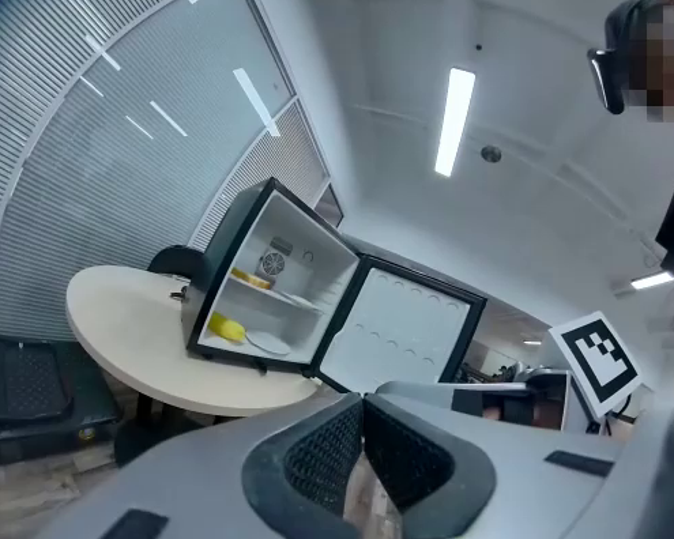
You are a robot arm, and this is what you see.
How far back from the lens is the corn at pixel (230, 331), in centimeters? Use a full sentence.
In this image, the depth of the corn at pixel (230, 331) is roughly 49.3 centimeters.
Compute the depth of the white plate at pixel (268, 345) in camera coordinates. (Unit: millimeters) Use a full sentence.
The distance from the camera to the white plate at pixel (268, 345) is 586 millimeters.
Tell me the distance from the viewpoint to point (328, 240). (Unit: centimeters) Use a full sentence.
Point (328, 240) lies at roughly 64.3 centimeters from the camera.
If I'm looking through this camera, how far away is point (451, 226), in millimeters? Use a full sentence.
The camera is separated from point (451, 226) by 2832 millimeters.
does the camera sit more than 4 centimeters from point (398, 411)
Yes.
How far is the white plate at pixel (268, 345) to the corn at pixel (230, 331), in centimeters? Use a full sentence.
The white plate at pixel (268, 345) and the corn at pixel (230, 331) sit about 13.4 centimeters from each other.
